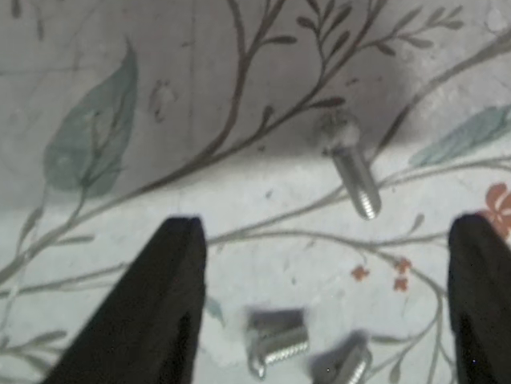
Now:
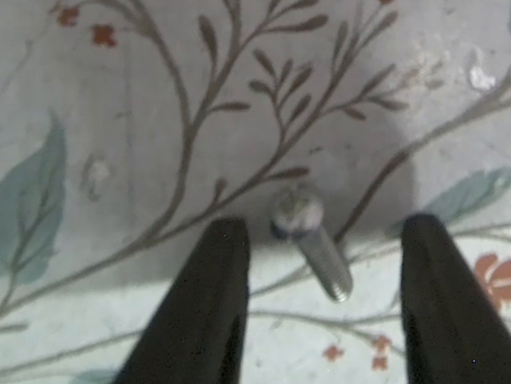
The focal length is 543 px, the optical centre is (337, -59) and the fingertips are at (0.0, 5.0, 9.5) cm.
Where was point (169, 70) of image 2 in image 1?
[230, 5]
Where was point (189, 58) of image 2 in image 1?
out of view
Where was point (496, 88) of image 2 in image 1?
[508, 31]
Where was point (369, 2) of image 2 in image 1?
out of view
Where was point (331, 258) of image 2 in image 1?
[363, 181]
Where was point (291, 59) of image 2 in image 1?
out of view
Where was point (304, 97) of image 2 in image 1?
[343, 33]
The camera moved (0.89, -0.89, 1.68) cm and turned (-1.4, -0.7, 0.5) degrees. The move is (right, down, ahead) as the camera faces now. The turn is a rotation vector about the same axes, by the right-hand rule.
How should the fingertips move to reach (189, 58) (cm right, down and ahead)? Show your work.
Match in image 1: out of view, so can't triangulate
Depth by eye ≈ 8.6 cm
Right of the camera ≈ -2.3 cm
Down from the camera ≈ 1.7 cm
Offset = (right, down, depth) - fingertips = (-2.3, 1.7, 8.6) - (0.0, 5.0, 9.5) = (-2.3, -3.3, -0.9) cm
Would the fingertips close on that exact spot? no
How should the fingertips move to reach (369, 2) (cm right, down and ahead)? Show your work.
Match in image 1: out of view, so can't triangulate
Depth by eye ≈ 8.8 cm
Right of the camera = (x - centre x) * depth / focal length = (369 - 337) * 8.8 / 543 = 0.5 cm
Down from the camera = (y - centre y) * depth / focal length = (2 - (-59)) * 8.8 / 543 = 1.0 cm
Offset = (right, down, depth) - fingertips = (0.5, 1.0, 8.8) - (0.0, 5.0, 9.5) = (0.5, -4.0, -0.7) cm
Would the fingertips close on that exact spot? no
